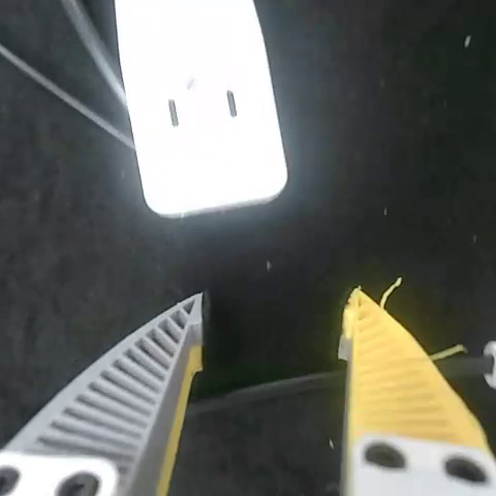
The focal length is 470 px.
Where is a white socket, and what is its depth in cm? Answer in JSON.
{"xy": [200, 103], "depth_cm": 9.5}
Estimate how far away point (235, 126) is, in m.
0.095
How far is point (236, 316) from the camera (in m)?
0.123
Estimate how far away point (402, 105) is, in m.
0.121
